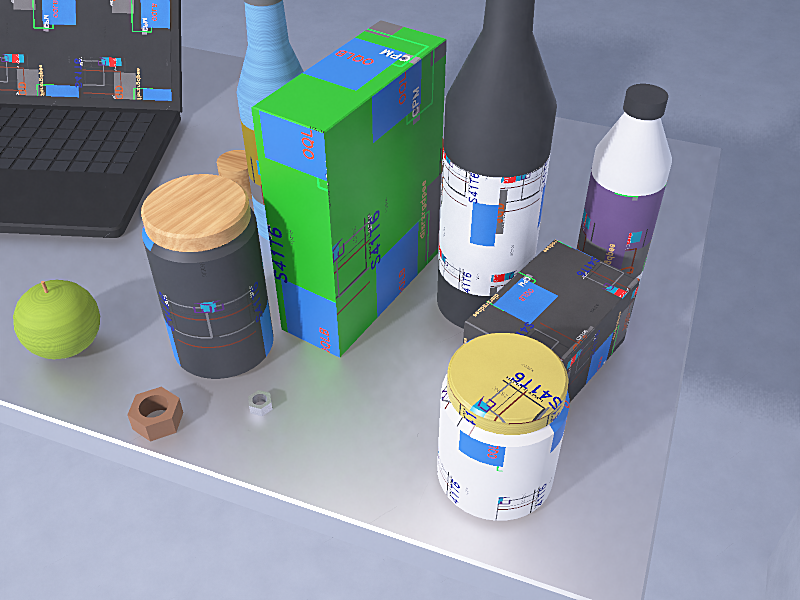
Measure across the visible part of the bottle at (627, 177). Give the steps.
Actual size ≈ 5.6 cm
Opposite edges: (591, 169), (664, 187)
Apparent size = √((664 - 591)² + (187 - 169)²) = 75 px
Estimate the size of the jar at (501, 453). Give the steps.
Actual size ≈ 12.1 cm
Opposite edges: (498, 520), (508, 333)
Apparent size = √((508 - 498)² + (520 - 333)²) = 187 px
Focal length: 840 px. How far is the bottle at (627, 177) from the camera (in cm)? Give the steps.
Distance from the camera = focal length × actual size / apparent size = 840 × 5.6 / 75 = 62.7 cm
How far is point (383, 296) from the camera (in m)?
0.677
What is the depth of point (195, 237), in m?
0.539
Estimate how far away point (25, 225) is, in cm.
75.4
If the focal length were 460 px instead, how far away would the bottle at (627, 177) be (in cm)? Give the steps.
Distance from the camera = focal length × actual size / apparent size = 460 × 5.6 / 75 = 34.3 cm
